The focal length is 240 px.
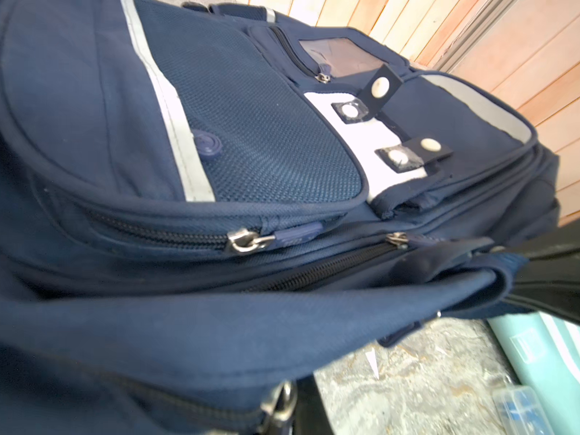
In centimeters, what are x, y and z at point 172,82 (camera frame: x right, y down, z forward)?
(-6.4, -6.8, 13.1)

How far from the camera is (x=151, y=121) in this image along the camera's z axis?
10.3cm

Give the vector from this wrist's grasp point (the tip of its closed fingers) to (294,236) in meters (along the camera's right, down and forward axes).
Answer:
(0.005, -0.046, 0.009)

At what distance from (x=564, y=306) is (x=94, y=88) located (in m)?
0.228

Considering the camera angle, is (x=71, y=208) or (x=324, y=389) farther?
(x=324, y=389)

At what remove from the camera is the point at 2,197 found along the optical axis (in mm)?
82

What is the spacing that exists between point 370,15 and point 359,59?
0.327m

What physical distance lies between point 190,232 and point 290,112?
106 millimetres

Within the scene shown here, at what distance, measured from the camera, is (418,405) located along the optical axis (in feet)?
0.645

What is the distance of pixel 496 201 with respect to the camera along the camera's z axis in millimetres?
176

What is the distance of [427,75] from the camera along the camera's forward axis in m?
0.279

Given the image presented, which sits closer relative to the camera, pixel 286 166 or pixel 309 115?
pixel 286 166

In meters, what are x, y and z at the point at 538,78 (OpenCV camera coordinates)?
(0.545, -0.285, 0.556)

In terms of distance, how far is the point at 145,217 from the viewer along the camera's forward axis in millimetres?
78

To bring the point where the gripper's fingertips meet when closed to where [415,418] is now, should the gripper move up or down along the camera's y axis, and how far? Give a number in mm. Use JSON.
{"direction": "down", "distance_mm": 95}

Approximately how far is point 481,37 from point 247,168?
818 millimetres

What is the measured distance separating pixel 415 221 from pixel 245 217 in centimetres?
10.9

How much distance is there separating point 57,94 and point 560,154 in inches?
31.83

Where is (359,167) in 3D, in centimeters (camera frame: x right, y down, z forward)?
(3.9, -2.7, 14.2)

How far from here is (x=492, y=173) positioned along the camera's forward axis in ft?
0.580

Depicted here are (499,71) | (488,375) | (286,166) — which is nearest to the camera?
(286,166)

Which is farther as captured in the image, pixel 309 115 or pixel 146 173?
pixel 309 115

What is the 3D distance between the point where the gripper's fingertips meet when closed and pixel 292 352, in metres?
0.034

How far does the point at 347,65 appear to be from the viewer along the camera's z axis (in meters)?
0.268

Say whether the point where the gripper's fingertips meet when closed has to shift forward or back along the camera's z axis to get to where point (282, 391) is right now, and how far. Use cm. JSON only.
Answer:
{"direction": "back", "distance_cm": 2.7}

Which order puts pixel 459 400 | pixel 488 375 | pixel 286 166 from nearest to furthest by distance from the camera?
pixel 286 166 → pixel 459 400 → pixel 488 375

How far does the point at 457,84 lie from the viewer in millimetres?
274
